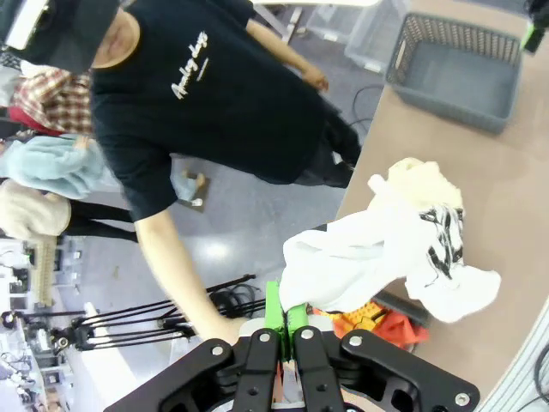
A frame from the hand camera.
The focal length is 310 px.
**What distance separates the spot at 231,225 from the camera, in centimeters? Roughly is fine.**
roughly 222 cm

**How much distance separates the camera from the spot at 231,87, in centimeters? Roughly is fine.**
roughly 64 cm

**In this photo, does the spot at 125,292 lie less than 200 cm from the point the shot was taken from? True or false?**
false

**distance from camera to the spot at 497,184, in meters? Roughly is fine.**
roughly 0.58 m

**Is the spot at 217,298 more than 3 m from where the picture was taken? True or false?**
false

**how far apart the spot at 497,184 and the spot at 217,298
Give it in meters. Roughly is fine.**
roughly 2.04 m

